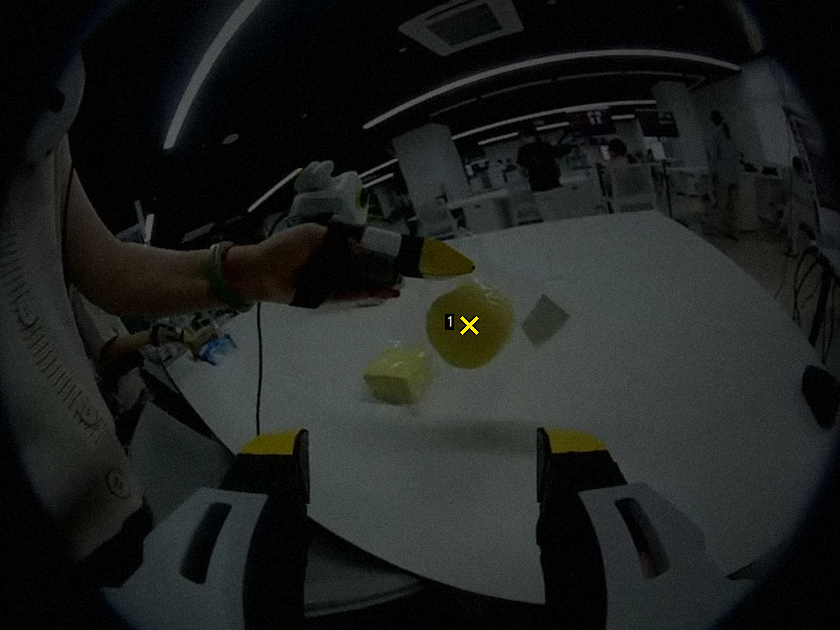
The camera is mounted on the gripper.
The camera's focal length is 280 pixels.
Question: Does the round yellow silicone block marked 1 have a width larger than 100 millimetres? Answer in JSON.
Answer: {"answer": false}

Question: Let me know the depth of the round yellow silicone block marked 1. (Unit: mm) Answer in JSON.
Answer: {"answer_mm": 232}

